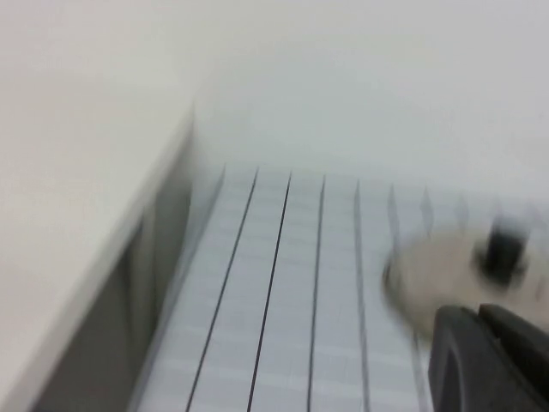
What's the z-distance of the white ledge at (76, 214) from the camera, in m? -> 0.500 m, roughly.
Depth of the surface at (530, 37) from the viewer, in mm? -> Approximately 642 mm.
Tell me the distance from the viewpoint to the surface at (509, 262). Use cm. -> The camera is 52.8 cm from the surface at (509, 262).
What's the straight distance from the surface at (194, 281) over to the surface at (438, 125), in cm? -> The distance is about 39.7 cm.
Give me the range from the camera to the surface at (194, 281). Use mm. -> It's roughly 557 mm from the lens.
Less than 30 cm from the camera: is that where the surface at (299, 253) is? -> no
